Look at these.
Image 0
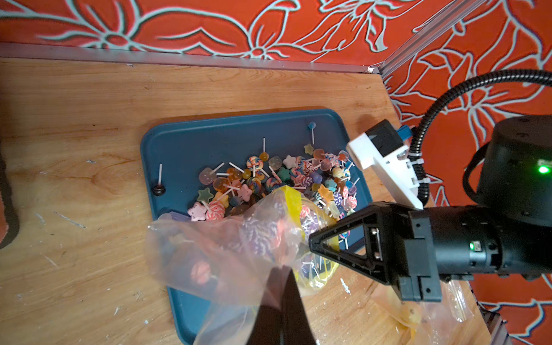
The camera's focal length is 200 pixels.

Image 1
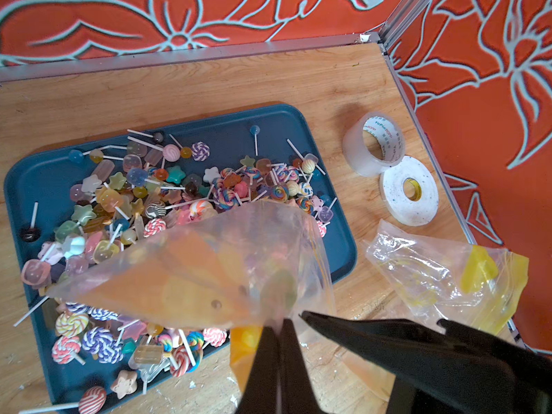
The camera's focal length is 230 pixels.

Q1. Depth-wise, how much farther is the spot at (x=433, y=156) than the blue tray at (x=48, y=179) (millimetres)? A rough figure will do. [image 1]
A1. 233

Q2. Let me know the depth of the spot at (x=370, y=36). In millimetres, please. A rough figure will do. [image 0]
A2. 478

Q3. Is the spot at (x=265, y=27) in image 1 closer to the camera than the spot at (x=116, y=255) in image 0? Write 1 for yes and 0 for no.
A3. 0

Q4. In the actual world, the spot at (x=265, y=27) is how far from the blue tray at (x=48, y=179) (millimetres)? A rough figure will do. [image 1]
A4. 383

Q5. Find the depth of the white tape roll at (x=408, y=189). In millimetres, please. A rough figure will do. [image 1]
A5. 425

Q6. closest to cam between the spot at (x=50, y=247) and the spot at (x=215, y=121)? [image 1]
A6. spot at (x=50, y=247)

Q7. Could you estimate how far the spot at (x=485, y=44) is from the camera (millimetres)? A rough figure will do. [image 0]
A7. 450

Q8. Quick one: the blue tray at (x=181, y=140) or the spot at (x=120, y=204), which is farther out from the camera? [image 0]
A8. blue tray at (x=181, y=140)

